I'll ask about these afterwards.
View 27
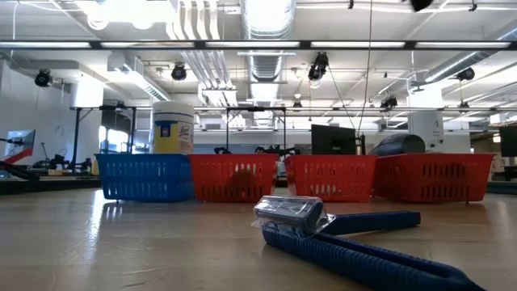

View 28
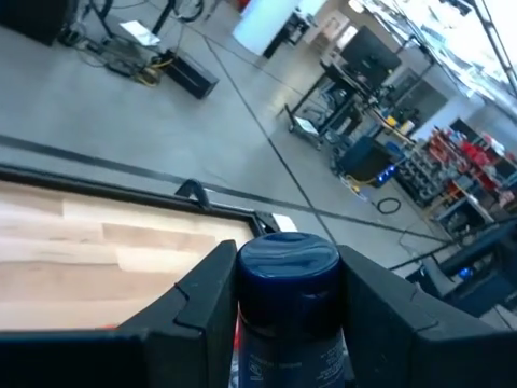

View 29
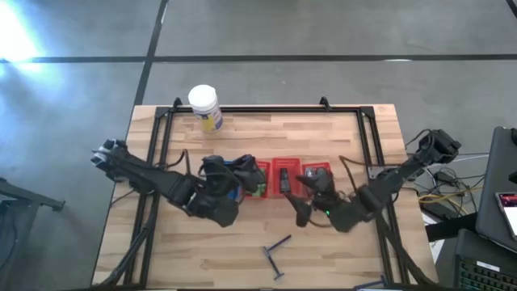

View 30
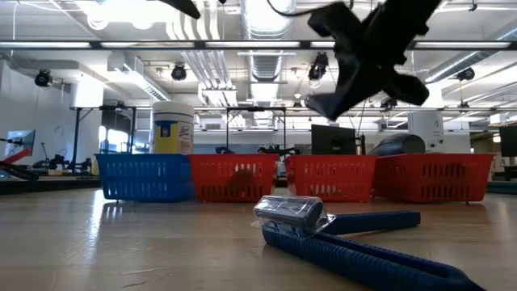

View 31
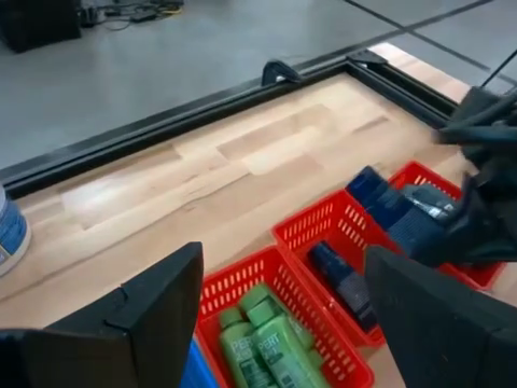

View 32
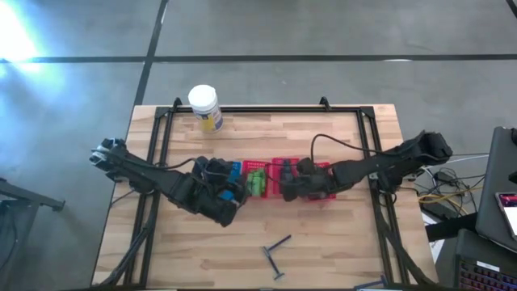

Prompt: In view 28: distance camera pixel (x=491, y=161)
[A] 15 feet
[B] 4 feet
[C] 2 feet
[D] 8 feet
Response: A

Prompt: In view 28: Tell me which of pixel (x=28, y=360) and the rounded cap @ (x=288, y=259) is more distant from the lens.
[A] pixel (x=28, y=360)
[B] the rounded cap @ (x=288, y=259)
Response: B

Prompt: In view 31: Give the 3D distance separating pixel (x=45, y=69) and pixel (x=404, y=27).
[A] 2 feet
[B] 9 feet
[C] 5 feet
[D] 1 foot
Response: B

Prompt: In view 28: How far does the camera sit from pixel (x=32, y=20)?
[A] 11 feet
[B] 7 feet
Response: B

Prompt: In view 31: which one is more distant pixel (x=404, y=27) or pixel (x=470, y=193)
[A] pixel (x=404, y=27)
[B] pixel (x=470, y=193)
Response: A

